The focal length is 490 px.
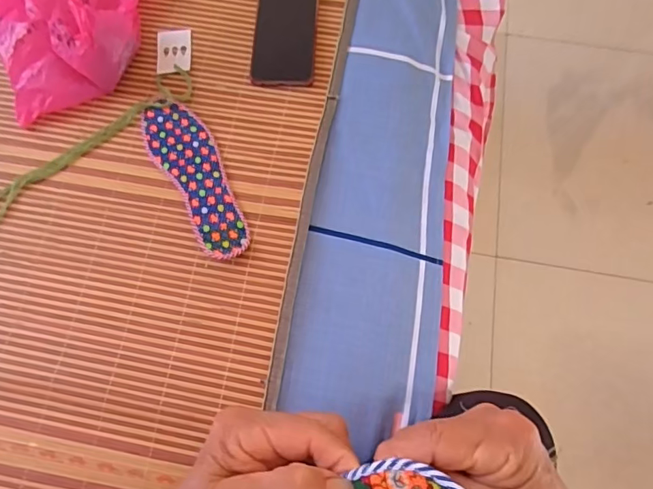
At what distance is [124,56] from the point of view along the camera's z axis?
0.563 meters

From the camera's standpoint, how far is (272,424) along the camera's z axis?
0.788ft

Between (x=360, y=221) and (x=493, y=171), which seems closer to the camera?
(x=360, y=221)

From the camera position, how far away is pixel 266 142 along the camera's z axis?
56.4 centimetres

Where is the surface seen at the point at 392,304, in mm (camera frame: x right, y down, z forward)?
(70, 63, 528)

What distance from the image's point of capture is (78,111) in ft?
1.869

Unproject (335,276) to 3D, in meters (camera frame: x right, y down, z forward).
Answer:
(0.009, 0.034, 0.525)

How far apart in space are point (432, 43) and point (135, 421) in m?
0.550

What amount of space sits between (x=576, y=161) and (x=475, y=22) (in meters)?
0.627

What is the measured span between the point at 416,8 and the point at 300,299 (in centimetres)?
40.3

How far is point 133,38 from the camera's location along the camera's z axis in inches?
22.39

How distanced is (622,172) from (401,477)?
1146 mm

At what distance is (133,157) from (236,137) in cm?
12.1

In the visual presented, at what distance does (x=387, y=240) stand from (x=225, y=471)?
355mm

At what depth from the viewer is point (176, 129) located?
563mm

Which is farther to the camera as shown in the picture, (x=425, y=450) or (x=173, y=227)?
(x=173, y=227)

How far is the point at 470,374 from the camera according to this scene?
0.982 metres

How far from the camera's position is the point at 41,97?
55.1 centimetres

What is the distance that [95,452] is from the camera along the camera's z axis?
47.0 centimetres

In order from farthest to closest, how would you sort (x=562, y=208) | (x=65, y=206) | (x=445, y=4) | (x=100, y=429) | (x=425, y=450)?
(x=562, y=208) > (x=445, y=4) > (x=65, y=206) > (x=100, y=429) > (x=425, y=450)

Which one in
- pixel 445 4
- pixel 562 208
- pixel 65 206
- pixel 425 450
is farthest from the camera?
pixel 562 208

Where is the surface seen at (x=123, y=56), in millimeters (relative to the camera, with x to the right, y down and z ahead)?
(-239, -222, 560)

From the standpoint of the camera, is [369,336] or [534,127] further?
[534,127]
